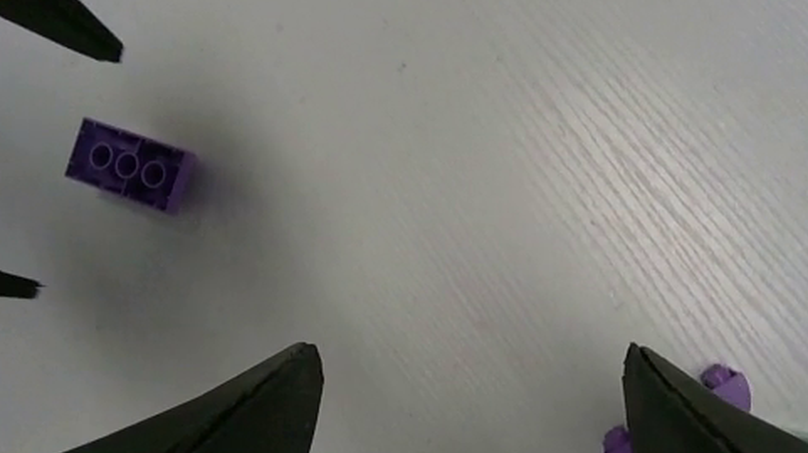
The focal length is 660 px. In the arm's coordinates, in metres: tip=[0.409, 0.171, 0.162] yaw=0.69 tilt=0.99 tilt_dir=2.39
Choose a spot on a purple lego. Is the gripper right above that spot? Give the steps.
Purple lego: at (116, 160)
Where the gripper would land: (546, 355)
Error right in the picture: about -0.208 m
Error up in the picture: about 0.092 m
Picture right, in the arm's axes = (cos(yaw), sin(yaw)) = (cos(0.69), sin(0.69)) = (0.771, 0.637)
Picture up, in the arm's axes = (-sin(yaw), cos(yaw)) = (-0.637, 0.771)
Move = error right * picture right + error up * picture up = -0.208 * (0.771, 0.637) + 0.092 * (-0.637, 0.771) = (-0.219, -0.062) m
Target = tip + move = (0.409, 0.171) + (-0.219, -0.062) = (0.190, 0.109) m
Distance to move = sqrt((-0.219)^2 + (-0.062)^2) = 0.228 m
Lined up (within 0.02 m)? 0.228 >= 0.02, so no
